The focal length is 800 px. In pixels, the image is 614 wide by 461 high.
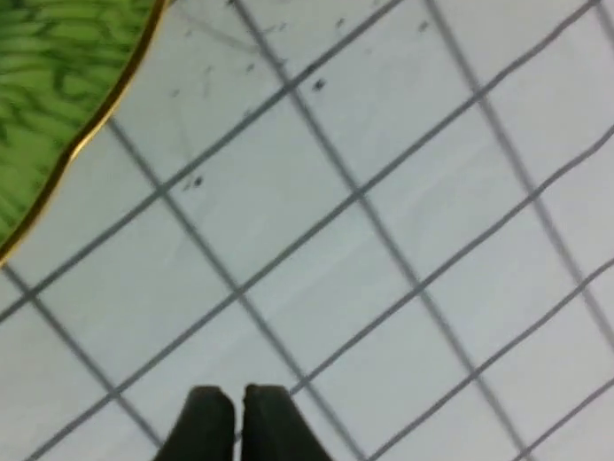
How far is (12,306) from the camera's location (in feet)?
0.72

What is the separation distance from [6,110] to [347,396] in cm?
14.3

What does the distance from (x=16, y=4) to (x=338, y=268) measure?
123mm

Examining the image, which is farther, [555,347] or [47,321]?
[555,347]

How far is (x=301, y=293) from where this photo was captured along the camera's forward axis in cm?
25.3

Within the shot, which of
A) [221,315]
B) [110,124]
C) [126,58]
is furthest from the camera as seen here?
[221,315]

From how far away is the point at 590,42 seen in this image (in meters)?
0.27

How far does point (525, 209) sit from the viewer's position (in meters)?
0.28

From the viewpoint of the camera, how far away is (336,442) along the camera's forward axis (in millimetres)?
271

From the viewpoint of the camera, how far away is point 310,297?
0.837ft

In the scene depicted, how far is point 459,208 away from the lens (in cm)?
26.7

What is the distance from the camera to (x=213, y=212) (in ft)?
0.78

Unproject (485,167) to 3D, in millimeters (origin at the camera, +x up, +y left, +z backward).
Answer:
(20, -57, -267)

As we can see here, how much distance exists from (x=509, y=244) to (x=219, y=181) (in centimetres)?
10.4

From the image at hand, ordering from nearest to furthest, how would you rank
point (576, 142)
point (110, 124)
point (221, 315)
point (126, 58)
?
point (126, 58) < point (110, 124) < point (221, 315) < point (576, 142)

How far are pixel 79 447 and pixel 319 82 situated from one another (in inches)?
5.17

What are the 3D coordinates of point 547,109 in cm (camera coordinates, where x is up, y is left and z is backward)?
(3.9, -7.7, -27.1)

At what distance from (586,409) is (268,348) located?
0.424ft

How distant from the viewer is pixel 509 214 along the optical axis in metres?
0.28

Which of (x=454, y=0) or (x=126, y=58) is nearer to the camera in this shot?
(x=126, y=58)

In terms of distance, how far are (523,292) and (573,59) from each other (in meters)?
0.08

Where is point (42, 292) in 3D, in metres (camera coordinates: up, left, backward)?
(-0.018, 0.075, -0.222)

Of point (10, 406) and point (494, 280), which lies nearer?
point (10, 406)
